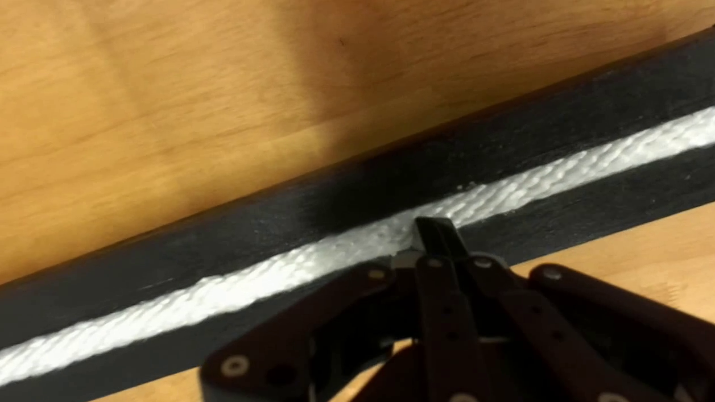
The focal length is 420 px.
Ranking the point at (24, 314) and the black rail at (564, 125) by distance from the camera, which comes out farther?
the point at (24, 314)
Which is nearer to us in this shot, the point at (439, 285) or the point at (86, 367)?
the point at (439, 285)
What depth does the camera see the point at (185, 63) at, in m?
0.204 meters
